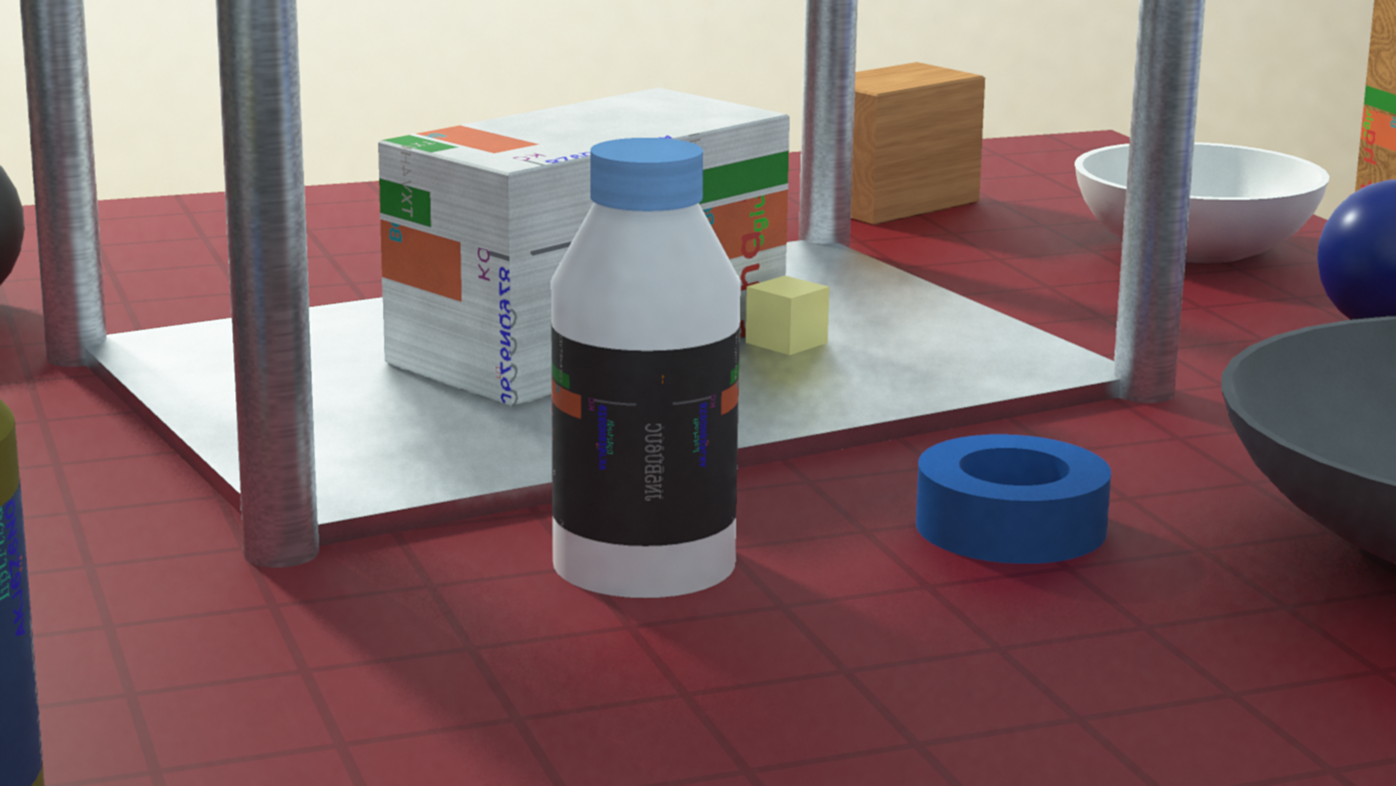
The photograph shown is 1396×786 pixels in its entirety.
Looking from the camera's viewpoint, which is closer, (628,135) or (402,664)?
(402,664)

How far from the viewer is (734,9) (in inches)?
126.67

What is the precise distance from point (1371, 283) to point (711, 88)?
2415 mm

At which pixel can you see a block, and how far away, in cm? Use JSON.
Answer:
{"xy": [915, 141], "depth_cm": 104.7}

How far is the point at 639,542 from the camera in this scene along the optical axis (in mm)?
654

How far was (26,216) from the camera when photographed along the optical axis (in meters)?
1.040

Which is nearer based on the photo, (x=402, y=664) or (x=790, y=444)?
(x=402, y=664)

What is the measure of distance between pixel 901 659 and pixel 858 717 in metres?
0.036

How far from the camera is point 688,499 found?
0.654 meters

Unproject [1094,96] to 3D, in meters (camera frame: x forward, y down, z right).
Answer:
(3.264, -0.398, 0.532)

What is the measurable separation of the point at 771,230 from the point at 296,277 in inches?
9.71

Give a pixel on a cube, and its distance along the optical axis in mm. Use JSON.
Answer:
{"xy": [787, 314], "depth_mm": 842}

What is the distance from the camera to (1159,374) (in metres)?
0.819

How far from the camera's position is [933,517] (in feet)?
2.284

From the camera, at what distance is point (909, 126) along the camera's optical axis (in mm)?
1043

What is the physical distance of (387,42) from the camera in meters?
3.222

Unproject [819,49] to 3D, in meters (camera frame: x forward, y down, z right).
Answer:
(0.964, -0.136, 0.048)

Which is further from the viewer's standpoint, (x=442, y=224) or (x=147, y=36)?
(x=147, y=36)

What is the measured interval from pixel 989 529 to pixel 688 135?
0.666 feet
